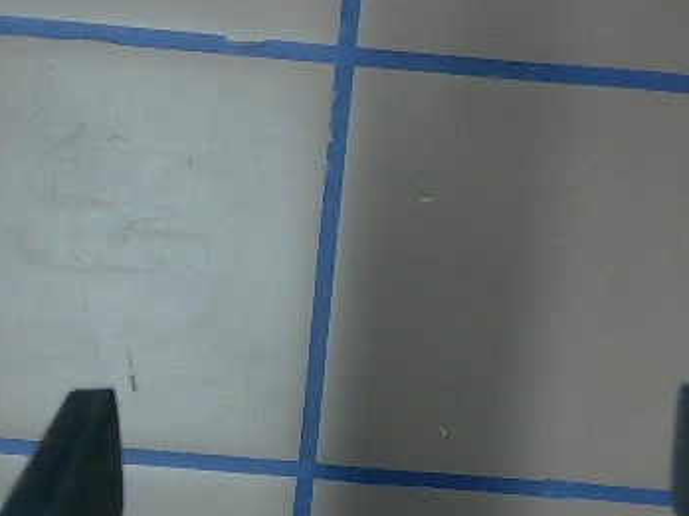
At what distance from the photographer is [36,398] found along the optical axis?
1.735 feet

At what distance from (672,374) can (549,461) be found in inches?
3.35

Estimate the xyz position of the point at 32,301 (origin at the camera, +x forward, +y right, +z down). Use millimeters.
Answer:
(514, -173, 24)

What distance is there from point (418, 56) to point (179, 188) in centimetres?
14.7

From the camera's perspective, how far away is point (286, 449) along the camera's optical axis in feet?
1.768

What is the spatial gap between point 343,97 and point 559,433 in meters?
0.228

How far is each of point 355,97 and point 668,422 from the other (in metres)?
0.256

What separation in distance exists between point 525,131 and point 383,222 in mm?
91

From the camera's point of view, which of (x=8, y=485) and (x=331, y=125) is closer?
(x=331, y=125)

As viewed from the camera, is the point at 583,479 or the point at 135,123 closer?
the point at 135,123

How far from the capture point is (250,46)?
480mm

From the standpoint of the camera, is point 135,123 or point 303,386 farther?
point 303,386

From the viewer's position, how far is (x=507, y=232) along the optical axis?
19.98 inches

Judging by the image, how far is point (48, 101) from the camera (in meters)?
0.486

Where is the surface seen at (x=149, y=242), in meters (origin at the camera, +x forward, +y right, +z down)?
(0.506, -0.107, -0.009)

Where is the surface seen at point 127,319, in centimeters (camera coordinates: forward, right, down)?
(51.7, -12.0, 3.4)

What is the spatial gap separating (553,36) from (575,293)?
0.142 m

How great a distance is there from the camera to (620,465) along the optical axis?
1.786 ft

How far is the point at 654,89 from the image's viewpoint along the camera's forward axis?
1.605 feet

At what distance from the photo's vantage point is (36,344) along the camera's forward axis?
52.1cm

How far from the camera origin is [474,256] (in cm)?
51.1
